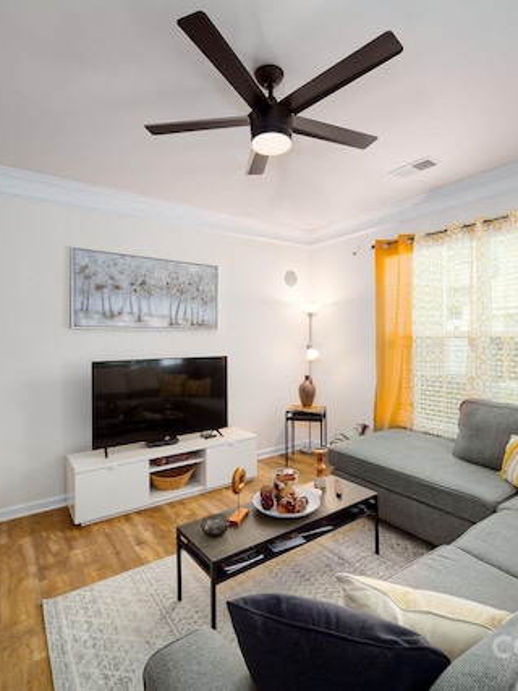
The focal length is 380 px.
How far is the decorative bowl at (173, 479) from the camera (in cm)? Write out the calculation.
Edge pixels: (150, 478), (196, 468)
Physical span ≈ 39.4 cm
Span in the image = sqrt((196 - 150)^2 + (478 - 468)^2) = 47 px
Depth = focal length * physical span / span in the image = 380 * 39.4 / 47 = 318.6 cm
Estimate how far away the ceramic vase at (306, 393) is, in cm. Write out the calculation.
Edge pixels: (307, 374), (307, 408)
Physical span ≈ 38.0 cm
Span in the image = 408 - 374 = 34 px
Depth = focal length * physical span / span in the image = 380 * 38.0 / 34 = 424.7 cm
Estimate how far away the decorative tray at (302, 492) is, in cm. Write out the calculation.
Edge pixels: (253, 506), (321, 496)
Physical span ≈ 38.1 cm
Span in the image = sqrt((321 - 253)^2 + (506 - 496)^2) = 69 px
Depth = focal length * physical span / span in the image = 380 * 38.1 / 69 = 209.8 cm
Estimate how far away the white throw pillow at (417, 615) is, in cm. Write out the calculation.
Edge pixels: (337, 576), (502, 624)
Physical span ≈ 38.3 cm
Span in the image = sqrt((502 - 337)^2 + (624 - 576)^2) = 172 px
Depth = focal length * physical span / span in the image = 380 * 38.3 / 172 = 84.6 cm
